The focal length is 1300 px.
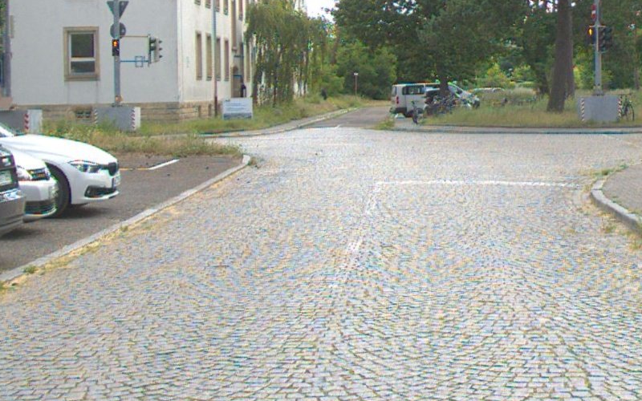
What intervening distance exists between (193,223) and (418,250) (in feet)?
15.4

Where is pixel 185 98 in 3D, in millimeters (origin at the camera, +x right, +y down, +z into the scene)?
(-6049, -4411, 59391)

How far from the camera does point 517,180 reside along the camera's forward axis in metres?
21.6

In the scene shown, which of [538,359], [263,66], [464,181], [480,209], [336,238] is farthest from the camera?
[263,66]

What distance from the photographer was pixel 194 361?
7.85 meters

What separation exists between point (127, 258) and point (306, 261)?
2.13 meters

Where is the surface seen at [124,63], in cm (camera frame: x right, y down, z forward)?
(-858, -576, 5832)

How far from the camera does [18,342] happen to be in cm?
884

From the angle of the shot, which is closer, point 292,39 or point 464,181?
point 464,181

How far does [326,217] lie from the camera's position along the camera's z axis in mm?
16163

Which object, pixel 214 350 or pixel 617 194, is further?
pixel 617 194

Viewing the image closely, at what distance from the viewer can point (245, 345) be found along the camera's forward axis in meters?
8.29

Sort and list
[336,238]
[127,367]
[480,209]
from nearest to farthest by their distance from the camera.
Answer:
[127,367], [336,238], [480,209]

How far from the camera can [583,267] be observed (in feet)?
36.6

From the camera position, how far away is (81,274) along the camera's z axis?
41.0 feet

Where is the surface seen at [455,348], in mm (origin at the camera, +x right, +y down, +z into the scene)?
(807, 851, 7861)

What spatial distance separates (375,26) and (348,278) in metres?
55.3

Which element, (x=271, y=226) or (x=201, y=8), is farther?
(x=201, y=8)

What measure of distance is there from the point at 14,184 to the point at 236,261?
2.24m

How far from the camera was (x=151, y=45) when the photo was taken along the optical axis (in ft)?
191

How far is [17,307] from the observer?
10.6 meters

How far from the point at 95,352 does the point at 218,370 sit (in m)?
1.14

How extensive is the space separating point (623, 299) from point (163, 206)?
11160 millimetres
